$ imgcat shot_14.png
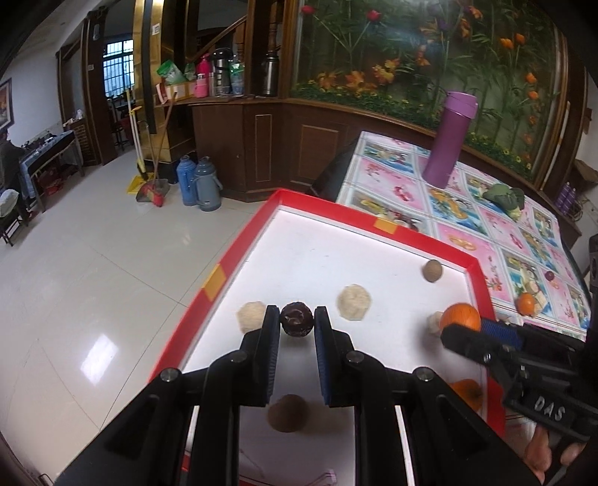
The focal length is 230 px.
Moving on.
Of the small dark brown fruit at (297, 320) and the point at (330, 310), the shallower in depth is the small dark brown fruit at (297, 320).
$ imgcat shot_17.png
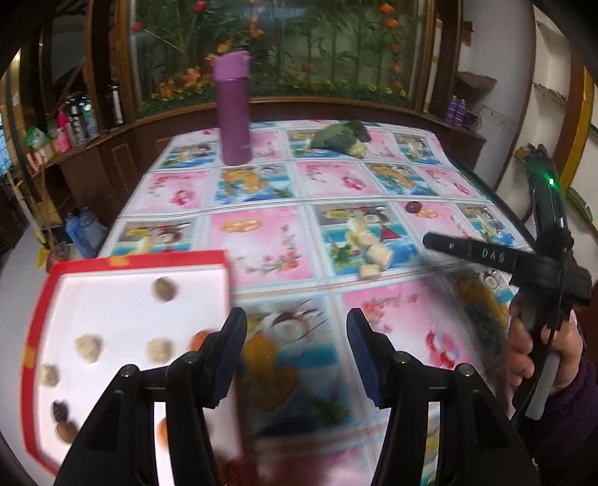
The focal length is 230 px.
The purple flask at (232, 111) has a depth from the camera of 34.2 cm.
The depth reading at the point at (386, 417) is 14.4 cm.
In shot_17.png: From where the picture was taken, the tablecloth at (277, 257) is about 26.1 cm away.
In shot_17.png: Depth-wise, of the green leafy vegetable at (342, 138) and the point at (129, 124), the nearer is the green leafy vegetable at (342, 138).
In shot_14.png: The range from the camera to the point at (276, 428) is 10.5 cm.
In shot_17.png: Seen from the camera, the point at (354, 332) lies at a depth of 10.1 cm.
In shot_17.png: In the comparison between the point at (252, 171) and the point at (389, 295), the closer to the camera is the point at (389, 295).
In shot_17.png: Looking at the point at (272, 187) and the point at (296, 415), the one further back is the point at (272, 187).
